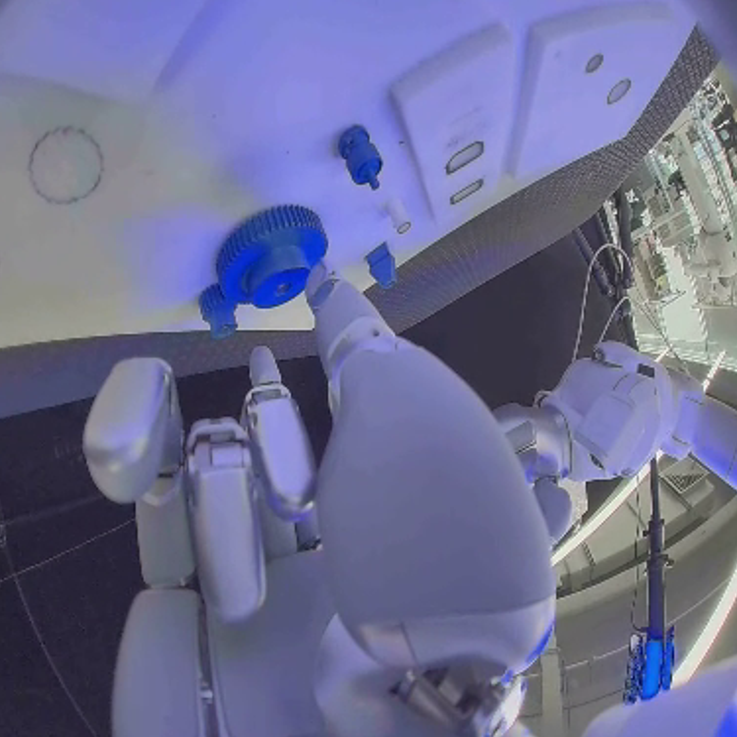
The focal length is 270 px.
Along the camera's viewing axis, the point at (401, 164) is 4.9 inches out.
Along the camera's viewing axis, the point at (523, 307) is 24.9 inches out.
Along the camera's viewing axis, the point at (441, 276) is 14.7 inches out.
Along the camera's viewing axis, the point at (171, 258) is 3.8 inches out.
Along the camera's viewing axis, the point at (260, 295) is 5.0 inches out.
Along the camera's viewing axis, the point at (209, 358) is 8.8 inches out.
